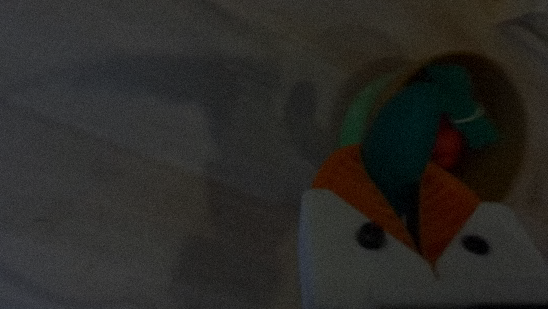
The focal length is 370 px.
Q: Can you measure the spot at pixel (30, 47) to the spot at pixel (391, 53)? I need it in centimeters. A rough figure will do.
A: 31
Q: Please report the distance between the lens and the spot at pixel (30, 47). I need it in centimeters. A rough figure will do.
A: 28
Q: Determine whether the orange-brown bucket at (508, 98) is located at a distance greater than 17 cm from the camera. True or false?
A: True.
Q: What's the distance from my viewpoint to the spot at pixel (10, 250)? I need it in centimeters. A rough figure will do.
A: 29
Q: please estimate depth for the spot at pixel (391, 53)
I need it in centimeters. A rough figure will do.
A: 36
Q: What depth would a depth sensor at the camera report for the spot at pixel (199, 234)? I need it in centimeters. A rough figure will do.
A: 33
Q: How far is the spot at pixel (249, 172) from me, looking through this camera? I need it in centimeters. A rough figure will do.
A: 34
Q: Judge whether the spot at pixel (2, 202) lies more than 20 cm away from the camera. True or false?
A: True.
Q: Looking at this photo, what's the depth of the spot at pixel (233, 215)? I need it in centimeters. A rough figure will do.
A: 34
